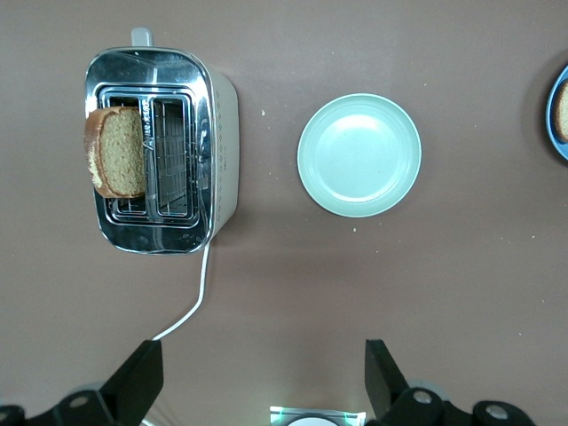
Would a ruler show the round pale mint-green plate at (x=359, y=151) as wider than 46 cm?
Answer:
No.
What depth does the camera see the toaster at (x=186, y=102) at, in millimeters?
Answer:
Maybe 392 mm.
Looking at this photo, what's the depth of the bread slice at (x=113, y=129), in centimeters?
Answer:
It's roughly 37.9 cm from the lens.
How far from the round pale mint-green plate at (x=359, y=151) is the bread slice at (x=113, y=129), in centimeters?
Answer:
The distance is about 36.7 cm.
